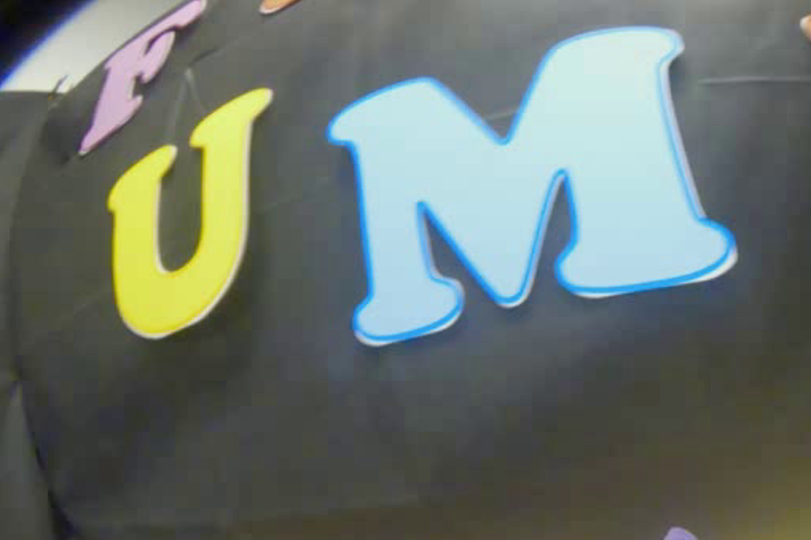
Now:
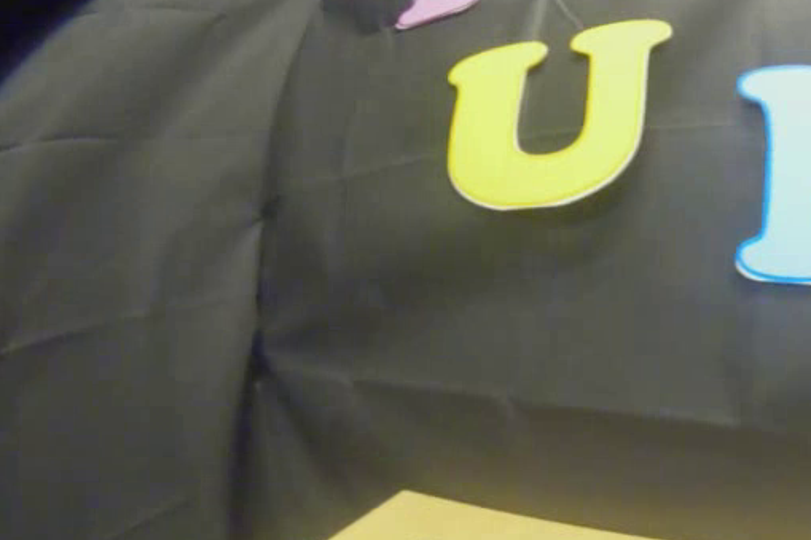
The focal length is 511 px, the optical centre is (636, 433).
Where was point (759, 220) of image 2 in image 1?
[366, 278]
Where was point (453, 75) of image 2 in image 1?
[111, 200]
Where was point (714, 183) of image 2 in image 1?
[327, 250]
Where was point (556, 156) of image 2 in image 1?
[188, 267]
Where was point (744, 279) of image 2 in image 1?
[369, 347]
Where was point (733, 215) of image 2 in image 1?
[347, 280]
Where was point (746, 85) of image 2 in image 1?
[335, 130]
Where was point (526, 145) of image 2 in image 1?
[166, 262]
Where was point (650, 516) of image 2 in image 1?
out of view
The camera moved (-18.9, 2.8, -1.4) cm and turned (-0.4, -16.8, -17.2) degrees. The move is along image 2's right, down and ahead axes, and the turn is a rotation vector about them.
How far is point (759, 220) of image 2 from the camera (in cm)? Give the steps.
Same point in image 1: (366, 278)
Lens distortion: too large to triangulate
Depth ≈ 46.8 cm
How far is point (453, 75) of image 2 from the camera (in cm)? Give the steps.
Same point in image 1: (111, 200)
Lens distortion: too large to triangulate
Depth ≈ 48.4 cm
